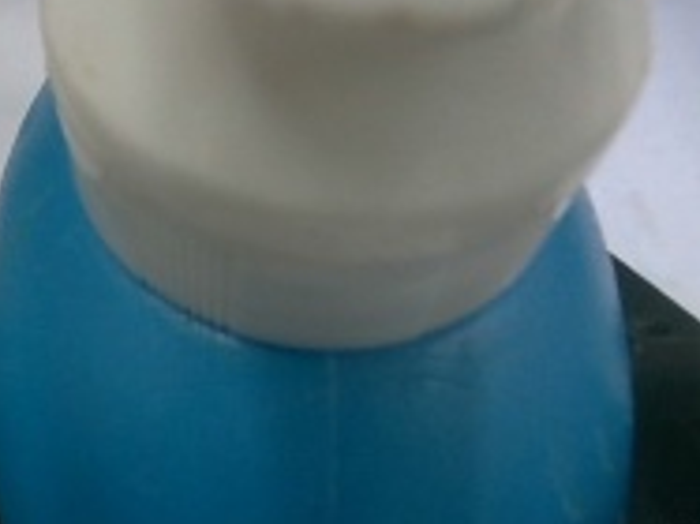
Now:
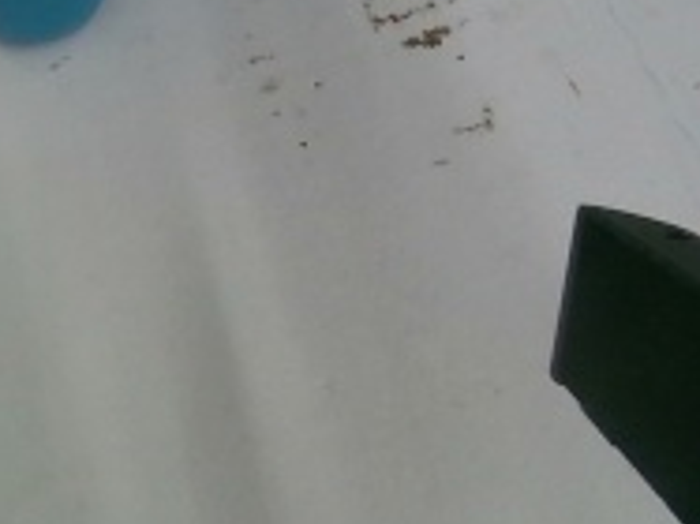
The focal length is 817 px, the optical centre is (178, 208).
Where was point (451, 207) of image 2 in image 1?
out of view
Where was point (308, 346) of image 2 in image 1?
out of view
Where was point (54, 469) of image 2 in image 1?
out of view
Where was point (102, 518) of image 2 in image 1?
out of view
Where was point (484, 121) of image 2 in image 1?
out of view
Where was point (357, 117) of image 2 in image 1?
out of view
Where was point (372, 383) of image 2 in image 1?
out of view
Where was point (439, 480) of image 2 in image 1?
out of view
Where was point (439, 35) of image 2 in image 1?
out of view
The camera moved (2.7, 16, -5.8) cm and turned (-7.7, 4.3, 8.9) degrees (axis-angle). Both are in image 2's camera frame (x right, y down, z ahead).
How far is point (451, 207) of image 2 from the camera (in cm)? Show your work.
Match in image 1: out of view, so can't triangulate
Depth ≈ 24.0 cm
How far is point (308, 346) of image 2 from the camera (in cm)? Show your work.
Match in image 1: out of view, so can't triangulate
Depth ≈ 22.6 cm
